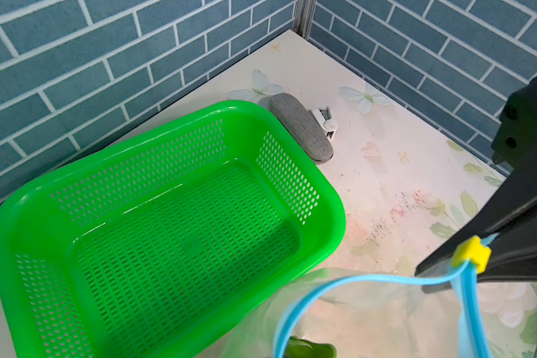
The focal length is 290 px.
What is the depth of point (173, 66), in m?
0.509
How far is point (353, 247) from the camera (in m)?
0.464
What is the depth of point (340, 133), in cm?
57.0
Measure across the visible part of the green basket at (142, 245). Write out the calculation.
Actual span ≈ 26.1 cm
Edge pixels: (81, 159), (217, 339)
Span in pixels = √((217 − 81)² + (339 − 159)²) = 226 px
